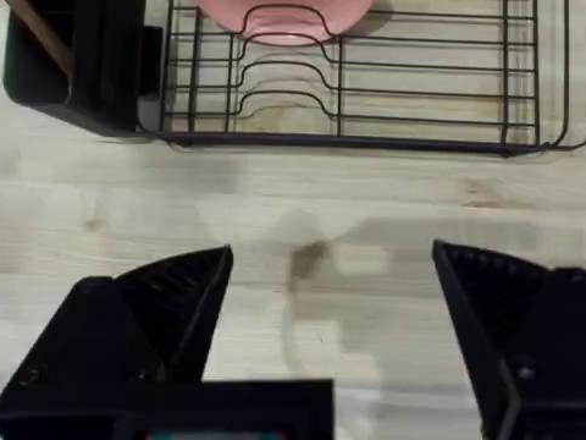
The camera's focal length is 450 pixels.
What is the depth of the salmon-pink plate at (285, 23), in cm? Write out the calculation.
Real size ≈ 13.3 cm
Edge pixels: (217, 23), (357, 23)
Size in pixels = 357 − 217 = 140 px
Distance = focal length × real size / size in pixels = 450 × 13.3 / 140 = 42.8 cm
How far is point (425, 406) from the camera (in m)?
0.425
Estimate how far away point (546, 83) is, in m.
0.456
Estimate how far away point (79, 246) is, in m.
0.441
